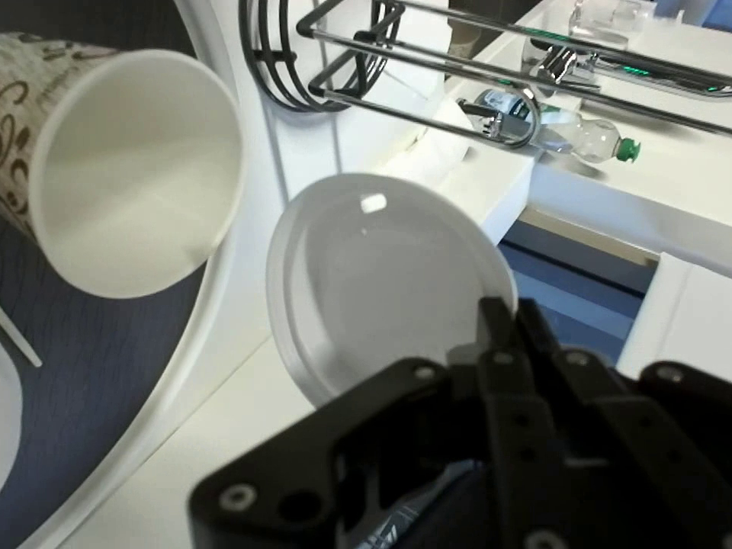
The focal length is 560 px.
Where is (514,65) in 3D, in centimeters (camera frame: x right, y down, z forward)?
(22.9, -32.2, 85.1)

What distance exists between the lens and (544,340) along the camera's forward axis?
136 millimetres

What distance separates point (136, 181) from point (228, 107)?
2.13 inches

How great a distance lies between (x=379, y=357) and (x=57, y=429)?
0.905 feet

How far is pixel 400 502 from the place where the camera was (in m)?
0.11

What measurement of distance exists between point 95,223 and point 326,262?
94 mm

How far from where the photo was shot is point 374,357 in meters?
0.19

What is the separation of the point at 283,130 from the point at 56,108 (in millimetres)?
294

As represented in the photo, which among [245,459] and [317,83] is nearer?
[245,459]

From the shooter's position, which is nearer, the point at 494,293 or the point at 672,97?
the point at 494,293

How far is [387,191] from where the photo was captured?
191 mm

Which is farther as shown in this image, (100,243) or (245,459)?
(100,243)

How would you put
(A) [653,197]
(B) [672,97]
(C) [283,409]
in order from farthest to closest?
(B) [672,97] → (A) [653,197] → (C) [283,409]

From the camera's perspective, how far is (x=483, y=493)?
0.282ft

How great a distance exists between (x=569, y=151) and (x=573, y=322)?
29.8 centimetres

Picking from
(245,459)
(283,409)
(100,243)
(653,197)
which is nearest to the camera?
(245,459)

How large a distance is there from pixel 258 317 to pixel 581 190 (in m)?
0.49

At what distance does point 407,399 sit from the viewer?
0.11 metres

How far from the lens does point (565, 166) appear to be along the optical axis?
77.0 centimetres

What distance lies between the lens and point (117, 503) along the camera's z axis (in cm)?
45.8

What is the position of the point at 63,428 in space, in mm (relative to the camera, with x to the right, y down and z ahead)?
(-194, 99, 375)

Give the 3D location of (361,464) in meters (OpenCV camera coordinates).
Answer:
(-0.001, 0.034, 0.100)

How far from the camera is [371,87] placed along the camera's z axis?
539mm
